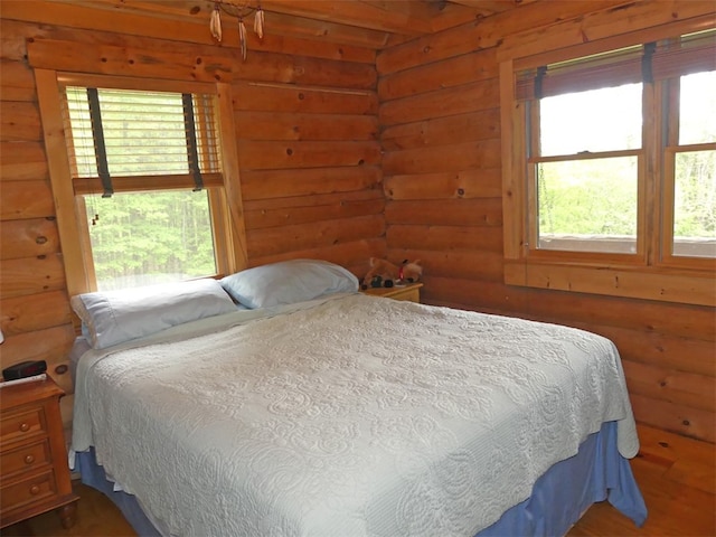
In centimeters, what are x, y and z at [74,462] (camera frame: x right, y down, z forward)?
(-130, 89, 245)

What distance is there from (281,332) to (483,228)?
1.60 m

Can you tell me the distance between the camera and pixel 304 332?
2.46m

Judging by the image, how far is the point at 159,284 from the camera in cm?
290

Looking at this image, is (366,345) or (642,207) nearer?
(366,345)

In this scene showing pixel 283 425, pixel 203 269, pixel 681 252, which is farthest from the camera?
pixel 203 269

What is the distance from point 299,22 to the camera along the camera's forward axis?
10.9ft

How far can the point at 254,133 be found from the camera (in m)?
3.29

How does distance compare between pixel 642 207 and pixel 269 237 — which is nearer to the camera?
pixel 642 207

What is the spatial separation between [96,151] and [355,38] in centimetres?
186

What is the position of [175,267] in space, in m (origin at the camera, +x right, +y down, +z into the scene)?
(-1.03, 0.00, 3.02)

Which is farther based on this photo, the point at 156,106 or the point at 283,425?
the point at 156,106

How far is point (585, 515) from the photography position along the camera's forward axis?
218cm

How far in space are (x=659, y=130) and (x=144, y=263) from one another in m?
2.73

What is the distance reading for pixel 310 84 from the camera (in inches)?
140

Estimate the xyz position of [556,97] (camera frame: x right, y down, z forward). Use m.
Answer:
(1.12, -0.96, 3.01)

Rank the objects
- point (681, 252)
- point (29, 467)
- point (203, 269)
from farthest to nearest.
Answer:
point (203, 269)
point (681, 252)
point (29, 467)

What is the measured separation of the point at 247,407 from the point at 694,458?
7.25ft

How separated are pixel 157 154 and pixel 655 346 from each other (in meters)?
2.84

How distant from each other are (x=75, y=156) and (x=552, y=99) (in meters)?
2.57

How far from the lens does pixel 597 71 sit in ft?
8.98

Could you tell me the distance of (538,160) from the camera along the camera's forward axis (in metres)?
3.11

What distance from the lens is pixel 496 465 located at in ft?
4.99
